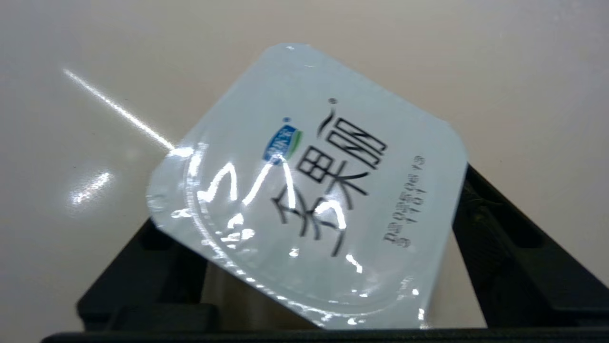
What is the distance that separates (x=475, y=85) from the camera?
0.201m

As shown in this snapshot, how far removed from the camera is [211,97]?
0.157 m

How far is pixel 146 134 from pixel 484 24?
24.7 cm

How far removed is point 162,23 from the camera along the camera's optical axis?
171 mm

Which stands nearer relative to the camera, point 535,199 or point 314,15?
point 535,199

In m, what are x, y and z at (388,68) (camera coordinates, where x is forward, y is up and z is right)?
(0.191, 0.064, 0.051)

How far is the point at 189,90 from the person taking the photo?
0.156 metres

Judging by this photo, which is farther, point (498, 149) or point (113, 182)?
point (498, 149)

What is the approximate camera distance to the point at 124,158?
137 mm

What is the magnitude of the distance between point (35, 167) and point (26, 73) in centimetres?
4.7

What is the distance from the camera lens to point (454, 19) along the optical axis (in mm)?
228

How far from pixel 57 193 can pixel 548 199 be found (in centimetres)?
24.6

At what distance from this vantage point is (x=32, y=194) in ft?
0.419

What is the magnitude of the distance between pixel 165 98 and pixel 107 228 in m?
0.065

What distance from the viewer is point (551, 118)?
20.3cm

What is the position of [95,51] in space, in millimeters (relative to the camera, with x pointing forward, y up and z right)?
(154, 61, -106)
